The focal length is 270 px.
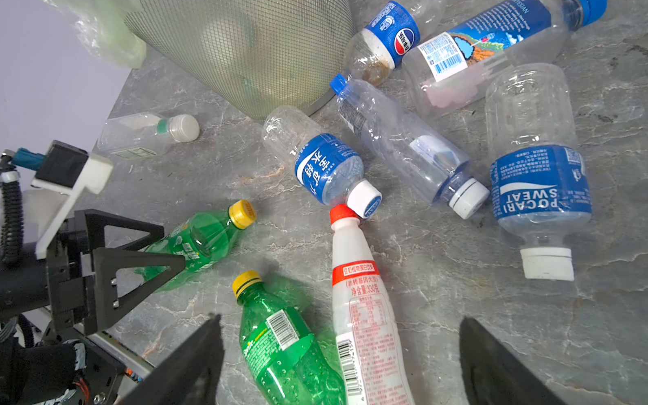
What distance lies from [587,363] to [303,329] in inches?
8.84

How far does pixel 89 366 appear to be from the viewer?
0.42 metres

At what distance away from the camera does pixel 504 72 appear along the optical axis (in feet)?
0.76

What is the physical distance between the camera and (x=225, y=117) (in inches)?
17.89

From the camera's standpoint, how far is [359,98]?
0.29 m

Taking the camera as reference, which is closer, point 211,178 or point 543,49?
point 543,49

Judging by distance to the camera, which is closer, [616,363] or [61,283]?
[616,363]

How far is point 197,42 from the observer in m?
0.26

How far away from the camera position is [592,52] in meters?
0.24

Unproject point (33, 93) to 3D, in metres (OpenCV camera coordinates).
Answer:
(-0.569, -0.203, 0.559)

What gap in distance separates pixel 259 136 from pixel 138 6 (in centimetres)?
20.8

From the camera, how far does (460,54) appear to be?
0.23m

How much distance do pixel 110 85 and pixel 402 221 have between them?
73.2 centimetres

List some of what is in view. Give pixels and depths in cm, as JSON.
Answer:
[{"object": "white red-capped bottle", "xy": [367, 344], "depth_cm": 22.1}]

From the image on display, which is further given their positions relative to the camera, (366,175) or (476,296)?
(366,175)

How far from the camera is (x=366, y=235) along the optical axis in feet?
0.98

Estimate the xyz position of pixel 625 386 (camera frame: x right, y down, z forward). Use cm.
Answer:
(21.4, 12.2, 19.3)

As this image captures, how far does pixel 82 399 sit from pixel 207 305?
0.687 ft
